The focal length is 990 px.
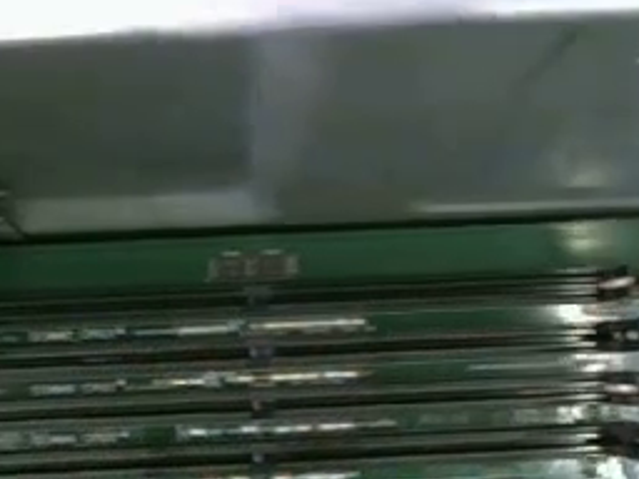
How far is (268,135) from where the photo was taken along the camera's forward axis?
132 millimetres

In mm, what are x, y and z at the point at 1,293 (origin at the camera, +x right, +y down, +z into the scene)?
(-63, 11, 192)

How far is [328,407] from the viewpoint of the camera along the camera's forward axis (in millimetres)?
193

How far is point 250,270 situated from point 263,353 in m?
0.016

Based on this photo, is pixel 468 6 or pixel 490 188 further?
pixel 490 188

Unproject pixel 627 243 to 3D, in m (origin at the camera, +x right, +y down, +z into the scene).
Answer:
(0.061, 0.001, 0.203)

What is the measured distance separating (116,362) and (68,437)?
1.7 centimetres

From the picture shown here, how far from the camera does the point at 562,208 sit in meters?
0.192

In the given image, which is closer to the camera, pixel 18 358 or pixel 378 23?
pixel 378 23

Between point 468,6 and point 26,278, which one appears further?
point 26,278

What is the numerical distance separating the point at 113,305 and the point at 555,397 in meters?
0.089

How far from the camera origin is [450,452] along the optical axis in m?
0.194

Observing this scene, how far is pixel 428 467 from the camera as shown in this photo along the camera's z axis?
19.3 cm

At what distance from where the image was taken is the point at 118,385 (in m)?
0.190

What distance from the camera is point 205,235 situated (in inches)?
7.50

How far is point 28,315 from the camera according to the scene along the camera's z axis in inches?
7.49

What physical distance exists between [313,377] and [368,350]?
1.2 centimetres

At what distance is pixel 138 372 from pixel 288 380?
0.096ft

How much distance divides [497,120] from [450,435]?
8.5 cm

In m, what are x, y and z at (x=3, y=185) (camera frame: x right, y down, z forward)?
(-0.053, -0.009, 0.166)

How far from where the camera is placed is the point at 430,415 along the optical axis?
0.637 feet
